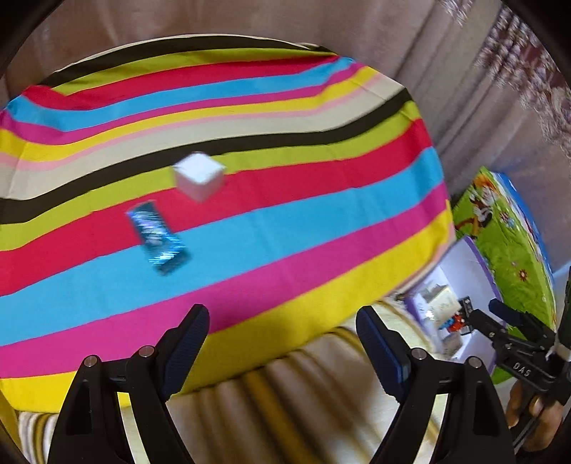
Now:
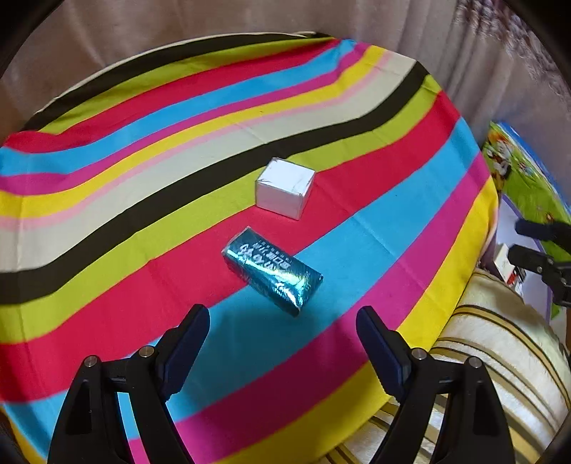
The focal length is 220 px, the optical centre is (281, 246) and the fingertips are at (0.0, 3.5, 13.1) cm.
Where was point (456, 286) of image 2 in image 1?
[346, 305]
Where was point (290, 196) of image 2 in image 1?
[193, 183]
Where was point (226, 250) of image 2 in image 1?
[130, 215]
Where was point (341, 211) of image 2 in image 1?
[245, 205]
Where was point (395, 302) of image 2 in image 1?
[256, 296]
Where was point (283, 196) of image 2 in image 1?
[189, 182]
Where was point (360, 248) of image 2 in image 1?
[244, 240]
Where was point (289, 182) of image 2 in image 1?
[196, 172]
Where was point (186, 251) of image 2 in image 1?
[115, 211]
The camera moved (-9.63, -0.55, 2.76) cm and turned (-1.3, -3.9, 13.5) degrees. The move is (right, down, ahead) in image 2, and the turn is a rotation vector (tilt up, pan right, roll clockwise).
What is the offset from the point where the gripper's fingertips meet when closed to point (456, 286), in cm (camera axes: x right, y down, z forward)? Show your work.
Match in image 1: (346, 305)
Lens distortion: too large to triangulate
Depth ≈ 17.6 cm
Right of the camera ≈ 18.6 cm
Down from the camera ≈ 4.3 cm
Offset = (right, down, depth) − fingertips = (18.6, 4.3, 17.6) − (0.0, 3.5, 13.1) = (18.6, 0.8, 4.5) cm
If I closed now, would that point be between the fingertips? no
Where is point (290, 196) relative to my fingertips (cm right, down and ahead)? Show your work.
Match in image 1: (193, 183)
Lens distortion: too large to triangulate
Depth ≈ 18.0 cm
Right of the camera = (x − centre x) × depth / focal length = (290 − 281) × 18.0 / 220 = 0.7 cm
Down from the camera = (y − centre y) × depth / focal length = (196 − 246) × 18.0 / 220 = -4.1 cm
Offset = (right, down, depth) − fingertips = (0.7, -4.1, 18.0) − (0.0, 3.5, 13.1) = (0.7, -7.6, 4.9) cm
If I closed now, would that point be between the fingertips? no
